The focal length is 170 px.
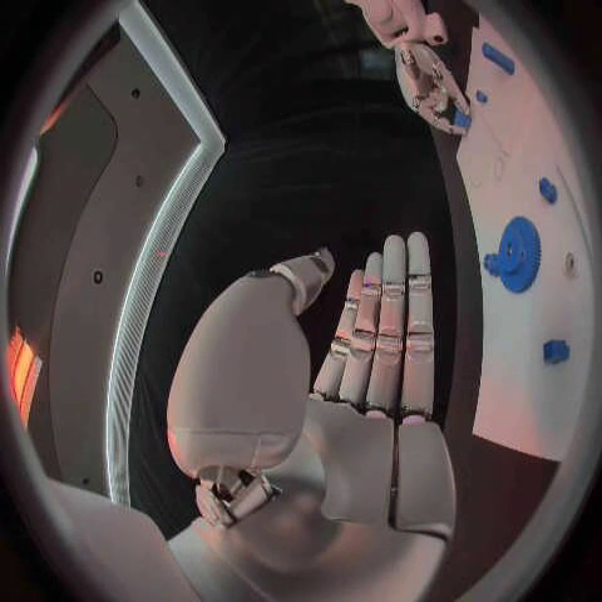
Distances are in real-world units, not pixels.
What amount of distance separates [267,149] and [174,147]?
80.4 centimetres

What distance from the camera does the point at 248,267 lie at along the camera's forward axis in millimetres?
740

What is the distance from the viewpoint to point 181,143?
94.9 cm

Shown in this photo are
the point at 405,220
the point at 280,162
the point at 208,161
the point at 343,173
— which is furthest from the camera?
the point at 208,161

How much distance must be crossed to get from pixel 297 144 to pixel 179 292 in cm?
103.2

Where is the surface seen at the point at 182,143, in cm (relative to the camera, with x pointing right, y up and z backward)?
(-99.5, 105.4, -95.8)

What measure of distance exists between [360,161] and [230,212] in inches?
29.77

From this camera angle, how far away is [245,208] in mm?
871

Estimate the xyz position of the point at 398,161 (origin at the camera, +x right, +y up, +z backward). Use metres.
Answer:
(0.440, 0.524, -0.612)

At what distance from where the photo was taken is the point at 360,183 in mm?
654

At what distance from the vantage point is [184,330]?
797mm

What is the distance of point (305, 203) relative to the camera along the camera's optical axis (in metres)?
0.729

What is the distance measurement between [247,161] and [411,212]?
109.7 centimetres

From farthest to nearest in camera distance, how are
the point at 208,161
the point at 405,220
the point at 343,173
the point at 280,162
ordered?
the point at 208,161, the point at 280,162, the point at 343,173, the point at 405,220

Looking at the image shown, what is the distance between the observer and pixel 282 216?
29.73 inches

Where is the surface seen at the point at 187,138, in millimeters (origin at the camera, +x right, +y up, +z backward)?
(-970, 1106, -977)

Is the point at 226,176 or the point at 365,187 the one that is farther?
the point at 226,176

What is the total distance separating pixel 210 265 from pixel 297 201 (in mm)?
541

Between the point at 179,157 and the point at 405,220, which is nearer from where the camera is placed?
the point at 405,220

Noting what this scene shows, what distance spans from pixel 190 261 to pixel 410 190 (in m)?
1.229

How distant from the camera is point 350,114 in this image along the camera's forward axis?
2.558 feet

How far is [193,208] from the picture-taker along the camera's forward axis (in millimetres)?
1124

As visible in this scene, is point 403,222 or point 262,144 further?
point 262,144
